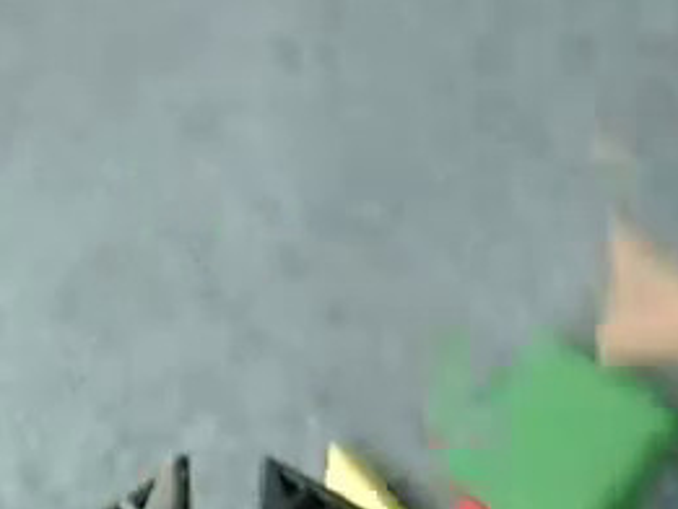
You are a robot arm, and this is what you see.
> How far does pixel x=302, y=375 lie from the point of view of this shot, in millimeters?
290 mm
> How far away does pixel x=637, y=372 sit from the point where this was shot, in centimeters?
23.9 cm
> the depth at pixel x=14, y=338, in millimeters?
372 mm
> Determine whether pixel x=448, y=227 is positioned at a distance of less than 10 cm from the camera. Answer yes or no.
no
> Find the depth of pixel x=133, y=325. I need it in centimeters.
33.8 cm
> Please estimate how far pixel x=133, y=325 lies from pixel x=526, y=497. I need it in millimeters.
147 mm
